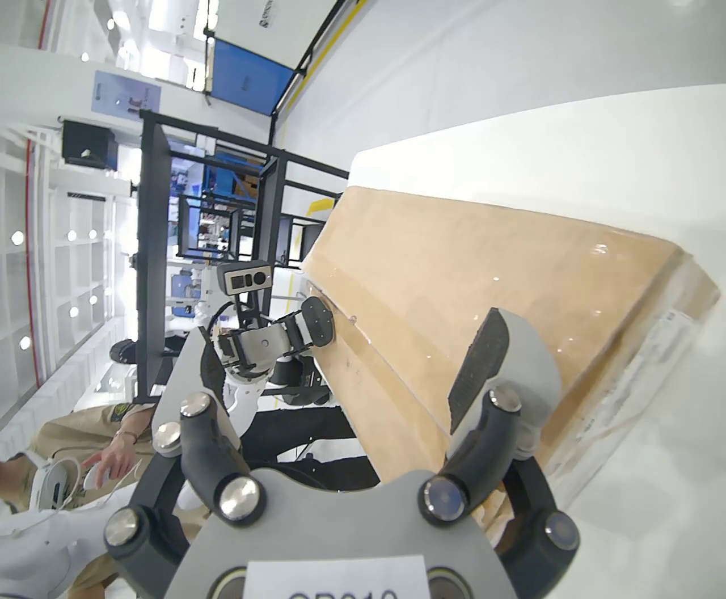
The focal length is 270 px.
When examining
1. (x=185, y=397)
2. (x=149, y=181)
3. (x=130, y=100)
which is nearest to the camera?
(x=185, y=397)

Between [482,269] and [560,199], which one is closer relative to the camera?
[482,269]

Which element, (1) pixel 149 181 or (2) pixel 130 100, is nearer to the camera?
(1) pixel 149 181

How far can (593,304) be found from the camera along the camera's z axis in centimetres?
11.3

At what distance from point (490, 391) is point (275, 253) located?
0.830m

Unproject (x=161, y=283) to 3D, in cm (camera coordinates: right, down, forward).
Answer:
(-60.3, -3.2, 87.4)

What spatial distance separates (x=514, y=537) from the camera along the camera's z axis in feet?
0.202

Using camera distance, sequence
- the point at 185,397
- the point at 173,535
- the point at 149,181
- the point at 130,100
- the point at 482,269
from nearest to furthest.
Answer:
the point at 173,535 → the point at 185,397 → the point at 482,269 → the point at 149,181 → the point at 130,100

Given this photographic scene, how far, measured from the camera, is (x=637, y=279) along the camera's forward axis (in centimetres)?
10.0

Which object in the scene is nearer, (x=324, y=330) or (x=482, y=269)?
(x=482, y=269)

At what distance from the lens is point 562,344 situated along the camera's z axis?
0.394ft

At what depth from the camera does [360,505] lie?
0.057 m

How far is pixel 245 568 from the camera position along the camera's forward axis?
48mm

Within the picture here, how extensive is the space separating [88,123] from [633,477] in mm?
4360

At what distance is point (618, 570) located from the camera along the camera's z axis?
192 mm

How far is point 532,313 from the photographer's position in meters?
0.133

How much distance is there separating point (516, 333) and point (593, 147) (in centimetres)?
28.7

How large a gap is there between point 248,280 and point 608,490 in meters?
0.424

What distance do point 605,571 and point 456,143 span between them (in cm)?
50.6

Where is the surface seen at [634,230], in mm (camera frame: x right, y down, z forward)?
(239, -54, 214)

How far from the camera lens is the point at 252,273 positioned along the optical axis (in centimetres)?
35.9

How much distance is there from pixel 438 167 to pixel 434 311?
13.33 inches

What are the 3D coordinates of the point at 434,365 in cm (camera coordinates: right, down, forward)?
(5.2, 4.5, 17.3)
